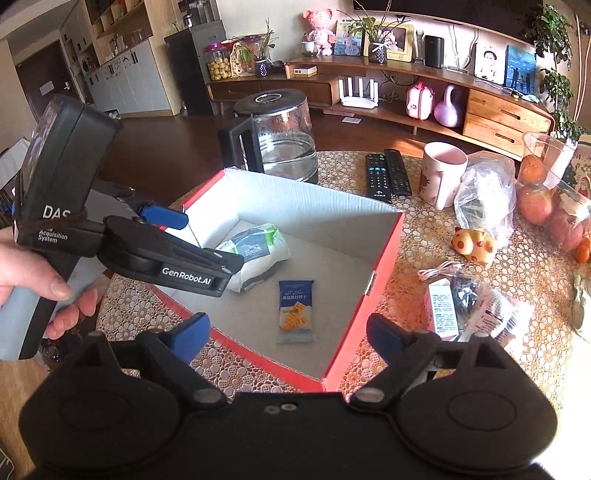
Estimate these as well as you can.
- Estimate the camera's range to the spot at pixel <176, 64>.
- 199 cm
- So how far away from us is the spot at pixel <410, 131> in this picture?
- 159 cm
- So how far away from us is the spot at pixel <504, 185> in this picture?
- 35 cm
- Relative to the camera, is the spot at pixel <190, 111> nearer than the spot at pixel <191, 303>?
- no
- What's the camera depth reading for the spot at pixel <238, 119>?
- 39 cm
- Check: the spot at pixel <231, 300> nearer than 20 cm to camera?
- no
